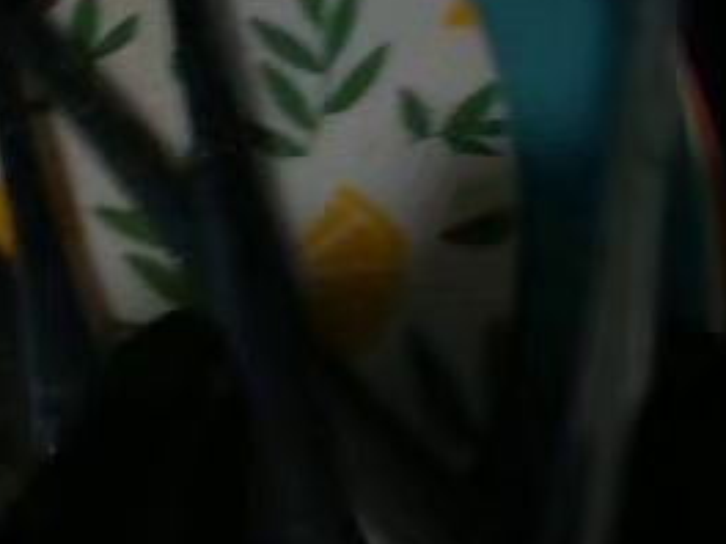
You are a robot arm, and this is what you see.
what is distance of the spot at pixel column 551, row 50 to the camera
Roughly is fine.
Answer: That's 14 cm.
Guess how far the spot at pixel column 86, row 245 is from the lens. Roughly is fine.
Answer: Estimated at 13 cm.
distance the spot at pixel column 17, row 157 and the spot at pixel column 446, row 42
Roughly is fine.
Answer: 5 cm or so.
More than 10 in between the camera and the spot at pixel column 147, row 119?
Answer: Nope.
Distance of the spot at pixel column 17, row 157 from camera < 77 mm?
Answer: Nope.
